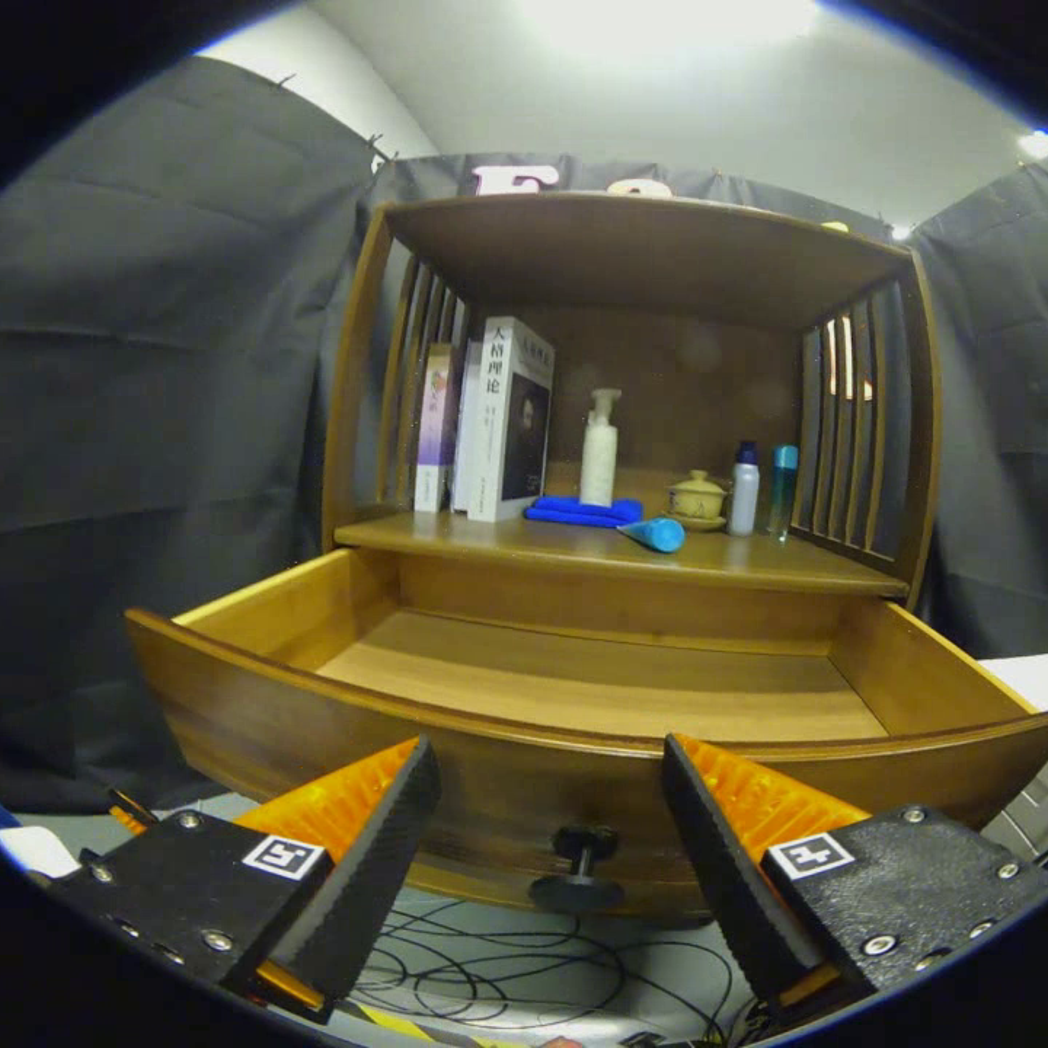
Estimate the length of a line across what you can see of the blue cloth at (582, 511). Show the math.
Actual size ≈ 14.1 cm
Edge pixels: (526, 510), (642, 514)
Apparent size = √((642 − 526)² + (514 − 510)²) = 116 px
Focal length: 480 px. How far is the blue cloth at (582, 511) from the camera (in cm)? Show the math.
Depth = focal length × actual size ÷ apparent size = 480 × 14.1 ÷ 116 = 58.3 cm
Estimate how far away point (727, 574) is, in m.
0.364
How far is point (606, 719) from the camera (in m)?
0.327
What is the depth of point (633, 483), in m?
0.700
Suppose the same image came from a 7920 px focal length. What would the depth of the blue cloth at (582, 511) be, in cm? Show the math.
Depth = focal length × actual size ÷ apparent size = 7920 × 14.1 ÷ 116 = 962.7 cm
